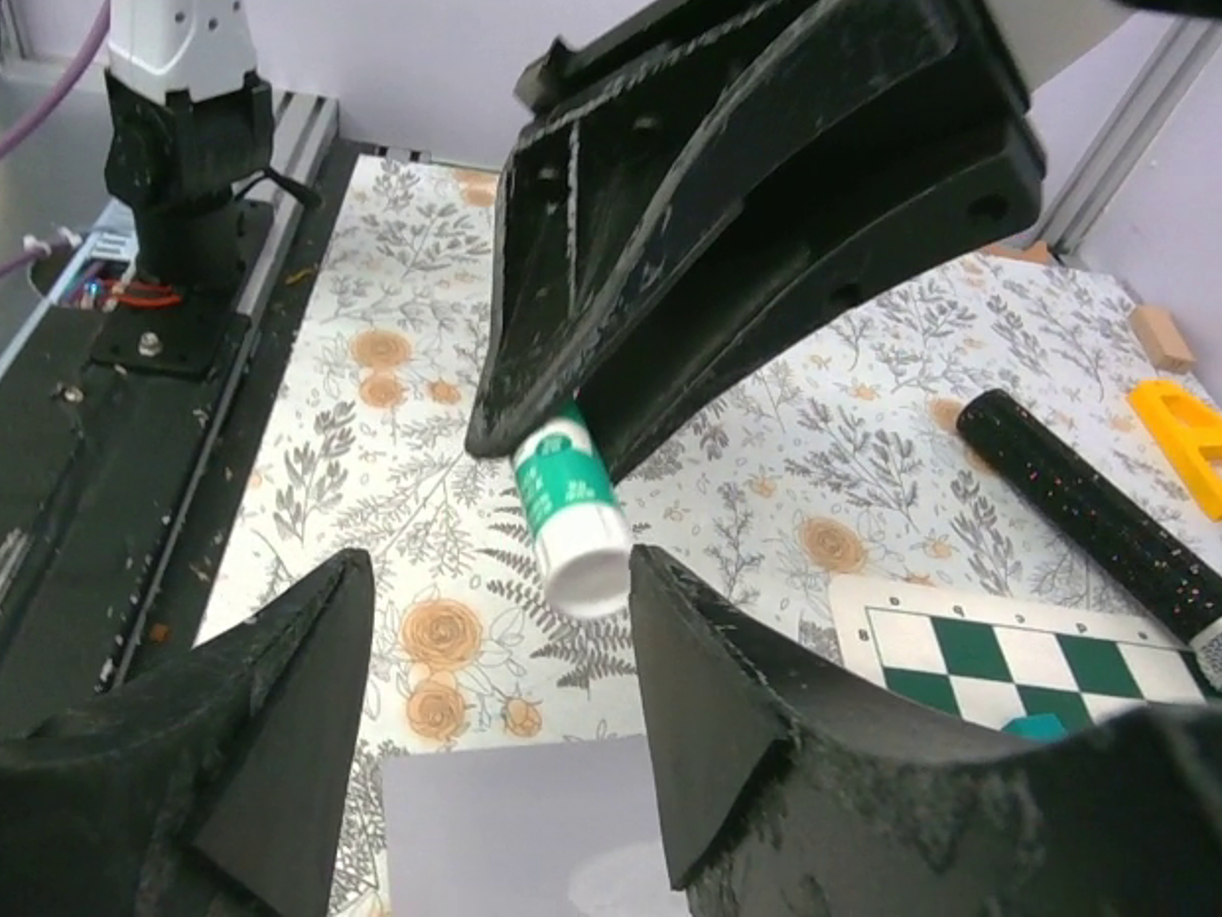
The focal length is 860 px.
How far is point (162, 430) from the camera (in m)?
0.480
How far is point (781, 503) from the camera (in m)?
0.514
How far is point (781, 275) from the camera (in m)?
0.186
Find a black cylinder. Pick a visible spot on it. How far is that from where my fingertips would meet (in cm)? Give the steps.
Where the fingertips would meet: pixel (498, 558), depth: about 14.9 cm
Black cylinder: pixel (1088, 511), depth: about 50.8 cm
Forward = object depth - fingertip depth = 50.8 - 14.9 = 35.9 cm
Right of the fingertips: about 35.3 cm
Down from the fingertips: about 1.7 cm
Straight-line distance = sqrt(forward^2 + right^2 + down^2) = sqrt(35.9^2 + 35.3^2 + 1.7^2) = 50.4 cm
